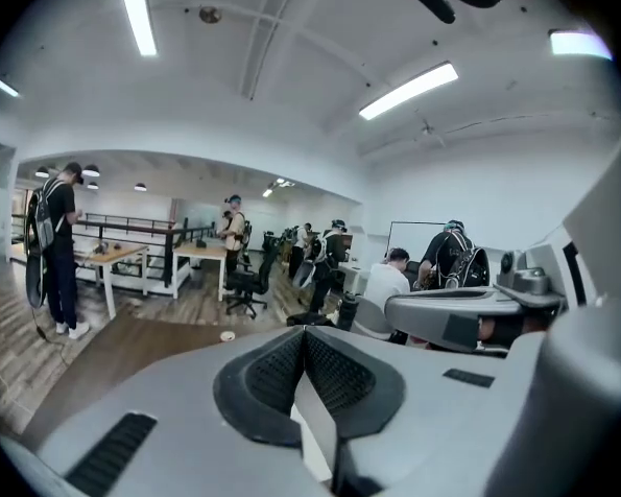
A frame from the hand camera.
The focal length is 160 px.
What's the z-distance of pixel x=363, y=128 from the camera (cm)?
245
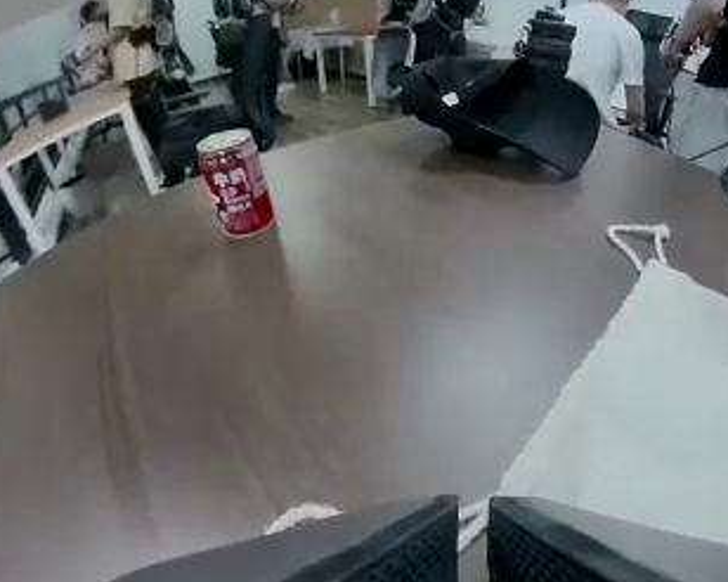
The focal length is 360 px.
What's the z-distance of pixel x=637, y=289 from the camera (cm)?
22
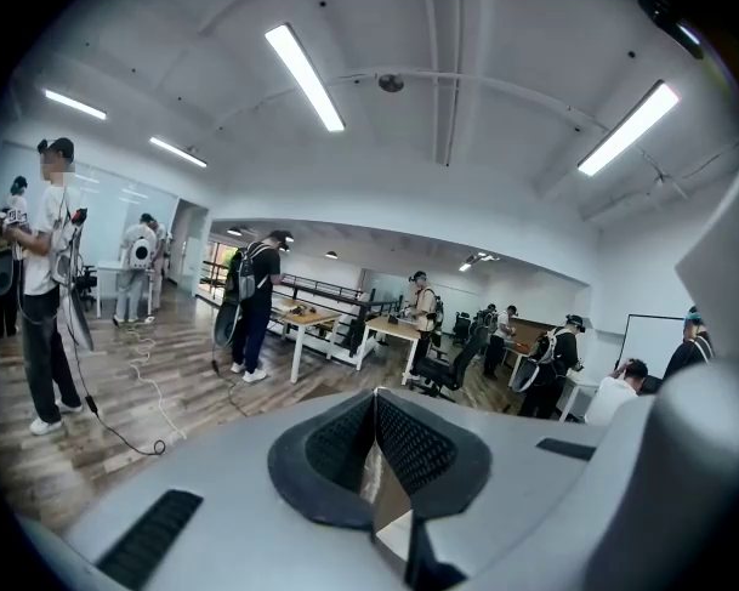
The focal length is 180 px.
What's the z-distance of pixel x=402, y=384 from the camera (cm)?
241
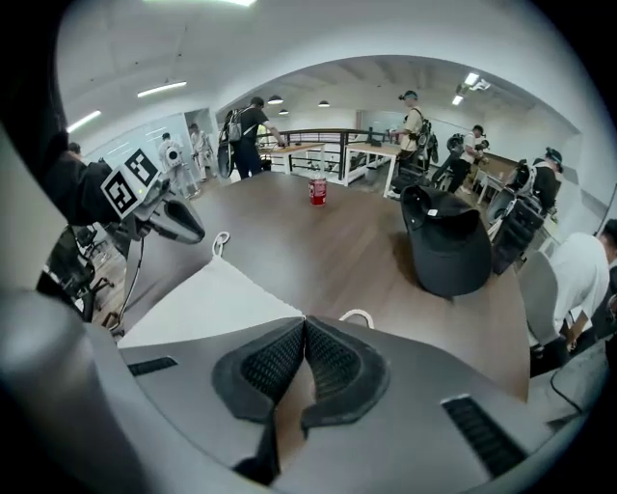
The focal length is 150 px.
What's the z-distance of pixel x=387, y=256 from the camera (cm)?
28
